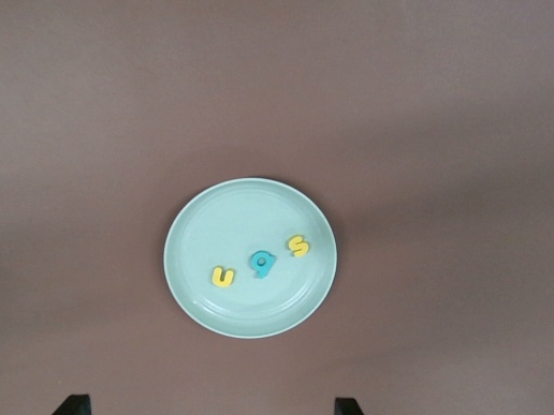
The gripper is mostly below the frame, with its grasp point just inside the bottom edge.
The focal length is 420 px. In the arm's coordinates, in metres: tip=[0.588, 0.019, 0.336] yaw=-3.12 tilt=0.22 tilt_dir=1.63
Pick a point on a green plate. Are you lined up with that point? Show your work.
Green plate: pixel (239, 217)
Going straight down, the gripper lands at: (229, 213)
Gap right in the image ≈ 0.012 m
Gap up in the image ≈ -0.005 m
Image right, in the arm's axes = (cos(yaw), sin(yaw)) = (cos(-3.12), sin(-3.12)) = (-1.000, -0.022)
Image up, in the arm's axes = (-sin(yaw), cos(yaw)) = (0.022, -1.000)
Move = gap right · image right + gap up · image up = 0.012 · (-1.000, -0.022) + (-0.005) · (0.022, -1.000) = (-0.012, 0.005) m
New position = tip + move = (0.588, 0.019) + (-0.012, 0.005) = (0.576, 0.024) m
Length of the move = √((-0.012)² + 0.005²) = 0.013 m
Lined up (within 0.02 m)? 0.013 < 0.02, so yes
